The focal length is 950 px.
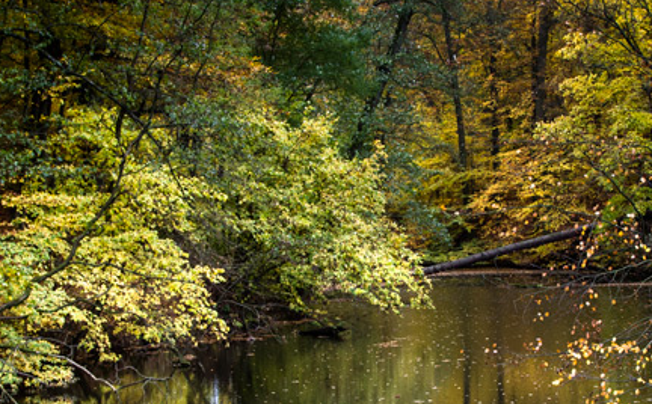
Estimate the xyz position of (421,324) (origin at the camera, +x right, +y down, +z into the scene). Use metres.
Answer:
(1.81, 2.31, 17.65)

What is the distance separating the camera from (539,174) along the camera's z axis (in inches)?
672

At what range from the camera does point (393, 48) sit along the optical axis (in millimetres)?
21654

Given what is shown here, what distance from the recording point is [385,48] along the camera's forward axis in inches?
888

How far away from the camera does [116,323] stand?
1305cm

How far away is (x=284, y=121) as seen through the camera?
1611 centimetres

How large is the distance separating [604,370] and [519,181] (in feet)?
37.2

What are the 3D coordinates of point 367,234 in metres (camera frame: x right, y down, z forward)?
(0.71, 0.55, 15.94)

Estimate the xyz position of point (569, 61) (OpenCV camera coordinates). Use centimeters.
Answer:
(646, -372, 2501)

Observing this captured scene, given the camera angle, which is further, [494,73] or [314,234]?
[494,73]

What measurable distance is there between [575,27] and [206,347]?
34.3 ft

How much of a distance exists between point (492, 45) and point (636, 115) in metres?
9.30

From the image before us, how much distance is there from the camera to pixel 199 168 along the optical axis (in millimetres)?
12972

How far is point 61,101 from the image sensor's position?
501 inches

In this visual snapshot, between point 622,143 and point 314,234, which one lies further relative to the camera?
point 314,234

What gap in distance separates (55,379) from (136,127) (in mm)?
3197

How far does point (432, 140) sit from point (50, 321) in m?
17.8

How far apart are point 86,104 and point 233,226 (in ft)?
9.68

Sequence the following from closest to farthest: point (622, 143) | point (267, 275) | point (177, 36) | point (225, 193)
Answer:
point (622, 143), point (177, 36), point (225, 193), point (267, 275)

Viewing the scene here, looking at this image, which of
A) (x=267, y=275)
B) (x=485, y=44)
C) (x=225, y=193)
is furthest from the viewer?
(x=485, y=44)

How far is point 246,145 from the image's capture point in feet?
49.0

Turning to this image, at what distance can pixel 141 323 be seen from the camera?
40.7 ft
